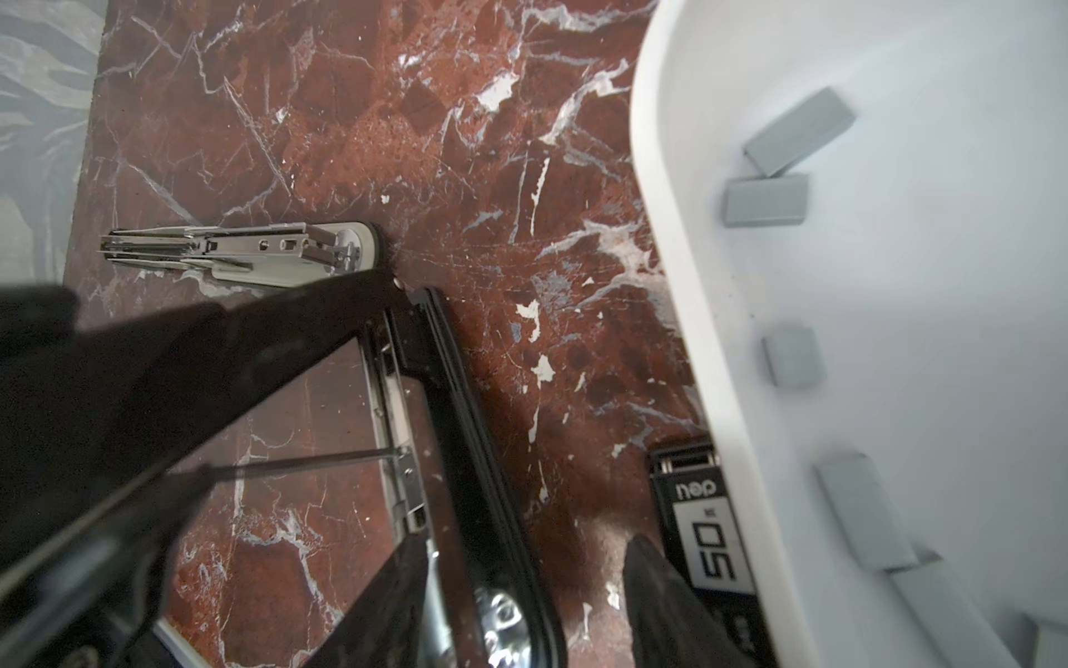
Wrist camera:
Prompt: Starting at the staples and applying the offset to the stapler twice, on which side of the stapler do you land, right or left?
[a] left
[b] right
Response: a

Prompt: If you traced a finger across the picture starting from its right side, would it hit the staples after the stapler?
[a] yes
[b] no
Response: b

